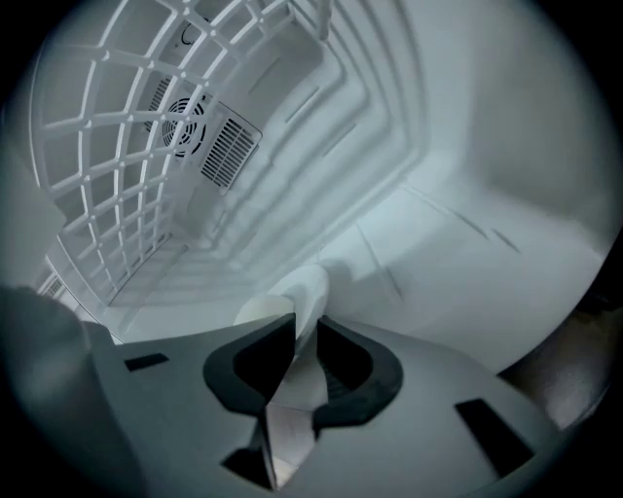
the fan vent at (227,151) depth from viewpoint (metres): 0.162
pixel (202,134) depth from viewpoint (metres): 0.136
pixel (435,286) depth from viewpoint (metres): 0.068
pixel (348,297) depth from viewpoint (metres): 0.116
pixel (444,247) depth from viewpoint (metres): 0.074
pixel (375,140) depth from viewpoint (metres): 0.149
